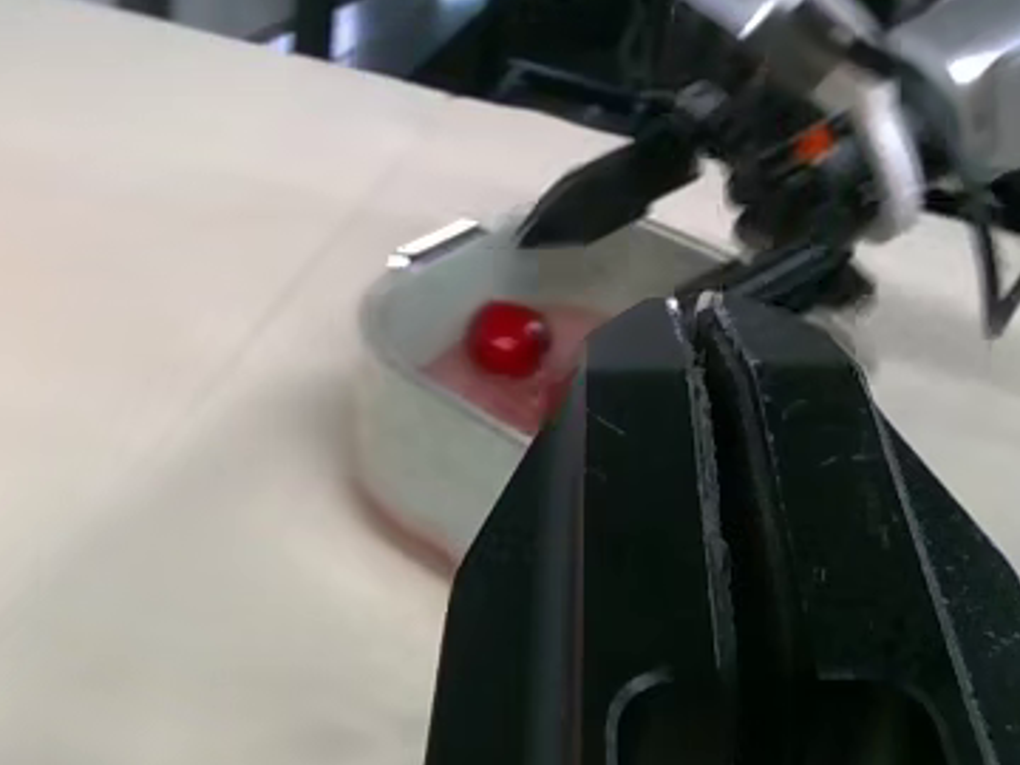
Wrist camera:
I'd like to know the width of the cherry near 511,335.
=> 2.9 cm
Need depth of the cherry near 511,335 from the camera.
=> 39.1 cm
